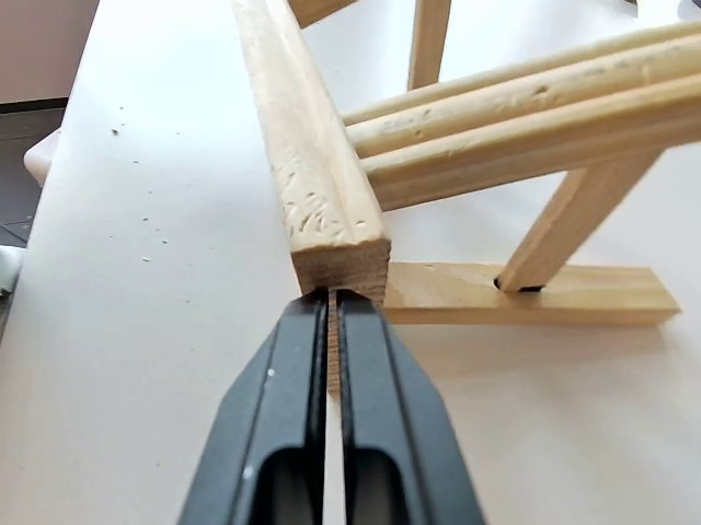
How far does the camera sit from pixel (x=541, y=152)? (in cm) 9.6cm
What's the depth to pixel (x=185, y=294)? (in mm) 220mm
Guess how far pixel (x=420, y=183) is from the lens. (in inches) 4.2in
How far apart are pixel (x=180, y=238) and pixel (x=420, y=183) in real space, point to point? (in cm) 19.8cm
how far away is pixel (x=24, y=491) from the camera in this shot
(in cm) 15.9cm
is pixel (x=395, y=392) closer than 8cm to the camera Yes
